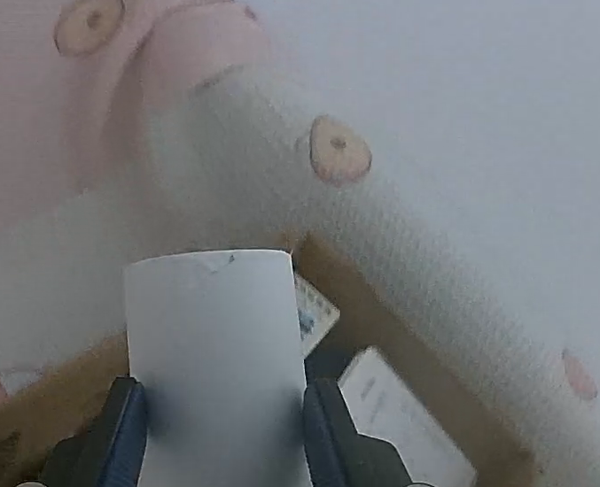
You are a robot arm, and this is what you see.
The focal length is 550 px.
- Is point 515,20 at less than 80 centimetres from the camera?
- yep
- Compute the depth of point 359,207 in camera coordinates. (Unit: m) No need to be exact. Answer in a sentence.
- Point 359,207 sits 0.43 metres from the camera.
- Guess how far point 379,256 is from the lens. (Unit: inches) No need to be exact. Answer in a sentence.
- The distance from the camera to point 379,256 is 16 inches.
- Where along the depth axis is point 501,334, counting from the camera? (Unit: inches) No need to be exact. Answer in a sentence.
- The distance between the lens and point 501,334 is 16 inches.
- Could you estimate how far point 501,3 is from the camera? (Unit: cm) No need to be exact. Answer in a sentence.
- Along the camera's viewing axis, point 501,3 is 48 centimetres out.
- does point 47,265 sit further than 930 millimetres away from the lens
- nope
